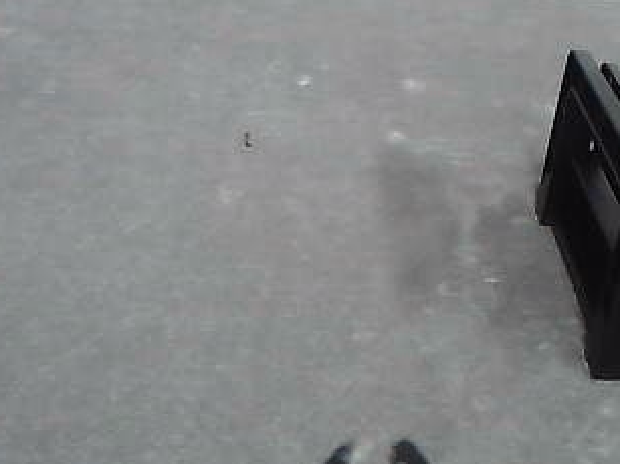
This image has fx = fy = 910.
- distance camera to the surface at [140, 170]: 17 inches
- distance camera to the surface at [475, 311]: 14 inches
- distance camera to the surface at [594, 350]: 13 inches
- distance camera to the surface at [255, 243]: 15 inches
